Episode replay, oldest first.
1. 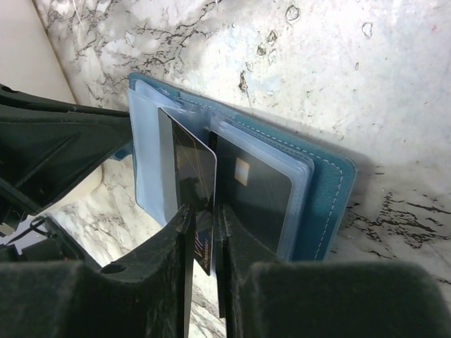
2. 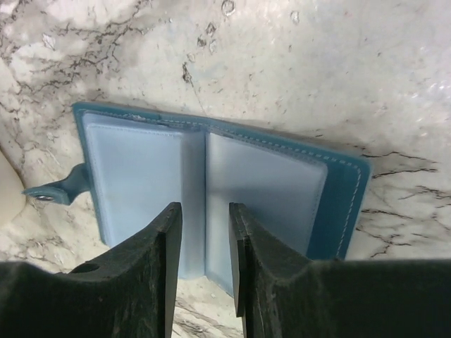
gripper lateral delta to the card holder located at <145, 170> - left 3.2 centimeters
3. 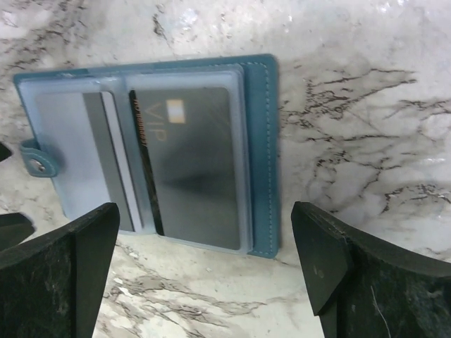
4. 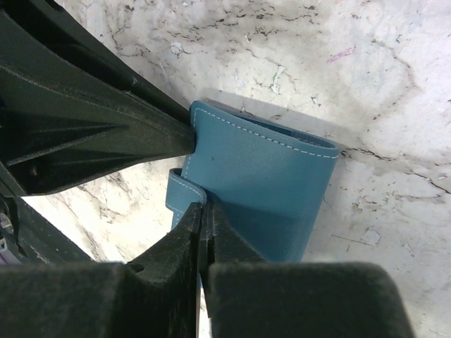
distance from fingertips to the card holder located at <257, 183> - 3.0 centimeters
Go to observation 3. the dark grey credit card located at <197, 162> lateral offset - left 0.4 centimeters
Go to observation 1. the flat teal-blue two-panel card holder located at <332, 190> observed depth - 11.1 centimeters
